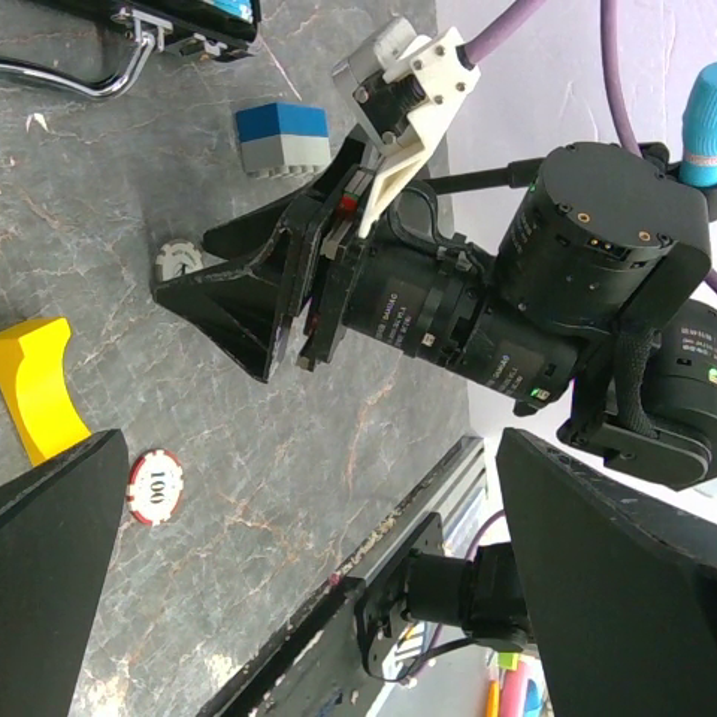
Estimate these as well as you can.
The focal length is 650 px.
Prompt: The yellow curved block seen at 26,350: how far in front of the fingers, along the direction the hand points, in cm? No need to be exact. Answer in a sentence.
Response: Along the gripper's pointing direction, the yellow curved block seen at 26,350 lies ahead of the fingertips by 9cm.

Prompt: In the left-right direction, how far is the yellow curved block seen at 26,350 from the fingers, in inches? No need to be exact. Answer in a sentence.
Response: Taken left-right from the claw, the yellow curved block seen at 26,350 is located 5in to the left.

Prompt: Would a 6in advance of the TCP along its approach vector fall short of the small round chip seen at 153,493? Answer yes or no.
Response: No

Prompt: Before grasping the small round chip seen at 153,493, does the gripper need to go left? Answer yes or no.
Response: Yes

